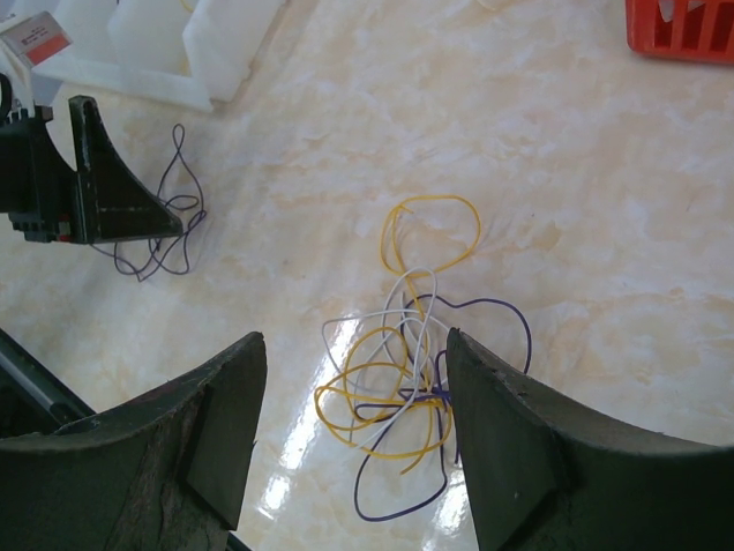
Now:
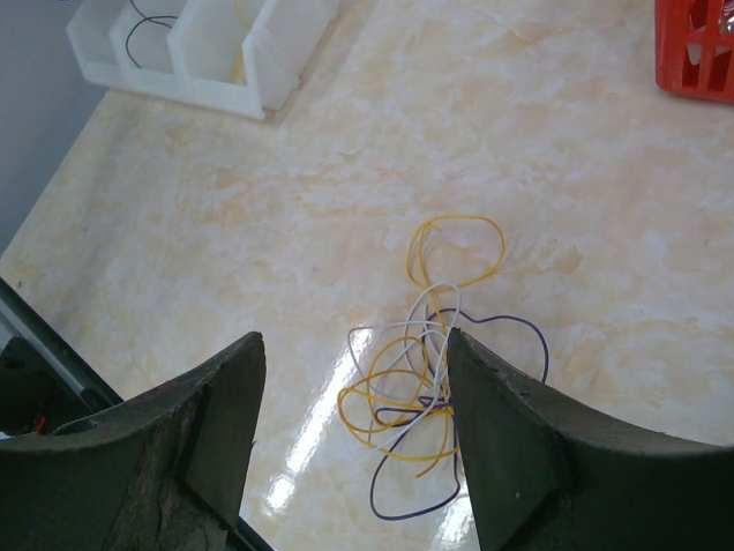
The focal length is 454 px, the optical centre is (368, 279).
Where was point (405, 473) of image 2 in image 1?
[390, 469]
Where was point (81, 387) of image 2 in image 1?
[50, 402]
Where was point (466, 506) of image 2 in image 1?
[457, 501]
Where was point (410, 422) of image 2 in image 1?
[391, 416]
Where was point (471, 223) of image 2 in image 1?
[445, 204]
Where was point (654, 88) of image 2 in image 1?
[627, 50]
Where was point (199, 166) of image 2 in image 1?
[159, 162]
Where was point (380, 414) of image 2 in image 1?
[360, 410]
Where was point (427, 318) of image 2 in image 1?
[405, 306]
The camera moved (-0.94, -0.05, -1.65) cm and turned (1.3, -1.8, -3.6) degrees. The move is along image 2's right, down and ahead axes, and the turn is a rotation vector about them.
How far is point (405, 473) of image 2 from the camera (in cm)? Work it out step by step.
In image 1: (390, 469)
Lens distortion: small
Without the rotation = (390, 469) rotated by (-1.3, 1.8, 3.6) degrees = (392, 483)
Shift in x = 392 - 405 = -13 px
Pixels from centre = 392 - 368 = 24 px
Depth = (focal length · move right - pixels from centre · move ahead) / shift = (454 · (-0.94) - 24 · (-1.65)) / (-13) = (-426.76 - (-39.6)) / (-13) = -387.16 / (-13) = 29.8 cm
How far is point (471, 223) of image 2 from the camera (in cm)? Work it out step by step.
In image 1: (445, 204)
Lens distortion: small
Without the rotation = (445, 204) rotated by (-1.3, 1.8, 3.6) degrees = (464, 220)
Shift in x = 464 - 471 = -7 px, too small to triangulate
Depth ≈ 34.4 cm
